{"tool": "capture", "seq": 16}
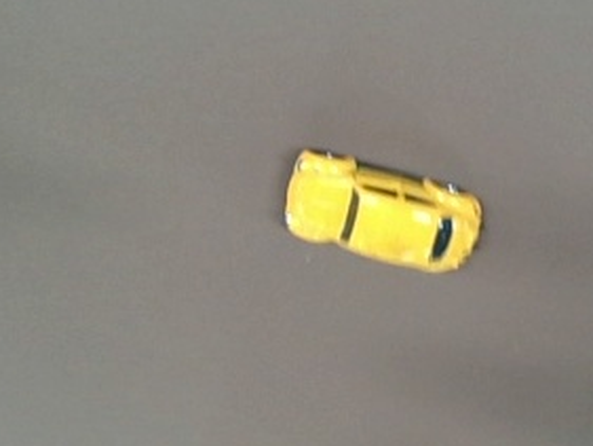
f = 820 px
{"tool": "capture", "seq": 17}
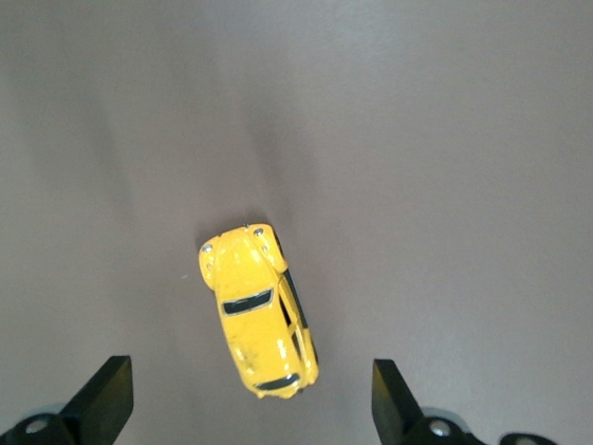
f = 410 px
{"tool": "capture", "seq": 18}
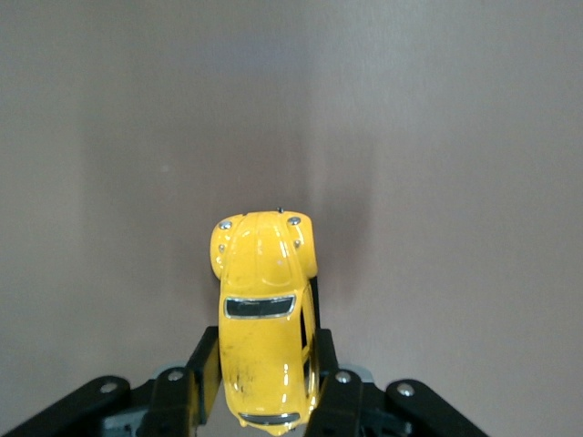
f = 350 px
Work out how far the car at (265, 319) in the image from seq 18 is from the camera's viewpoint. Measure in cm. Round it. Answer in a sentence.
The car at (265, 319) in the image from seq 18 sits about 13 cm away.

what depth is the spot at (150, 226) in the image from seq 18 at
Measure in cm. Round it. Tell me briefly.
Maybe 17 cm.

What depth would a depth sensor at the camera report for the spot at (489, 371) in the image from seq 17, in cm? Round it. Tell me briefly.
Roughly 25 cm from the viewpoint.

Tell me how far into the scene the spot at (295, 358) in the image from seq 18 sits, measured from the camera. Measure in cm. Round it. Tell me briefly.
About 13 cm from the camera.

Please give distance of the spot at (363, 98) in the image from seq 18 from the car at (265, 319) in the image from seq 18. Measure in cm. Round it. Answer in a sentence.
I'd say 11 cm.

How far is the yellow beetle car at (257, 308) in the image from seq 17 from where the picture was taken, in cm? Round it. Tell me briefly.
Maybe 22 cm.

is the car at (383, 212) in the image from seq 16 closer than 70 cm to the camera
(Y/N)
Y

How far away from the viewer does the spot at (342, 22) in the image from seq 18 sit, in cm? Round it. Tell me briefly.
17 cm from the camera.

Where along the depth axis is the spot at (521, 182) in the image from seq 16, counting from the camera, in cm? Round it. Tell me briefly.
Depth: 44 cm.

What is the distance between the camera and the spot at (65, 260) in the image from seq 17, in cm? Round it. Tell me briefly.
Estimated at 25 cm.

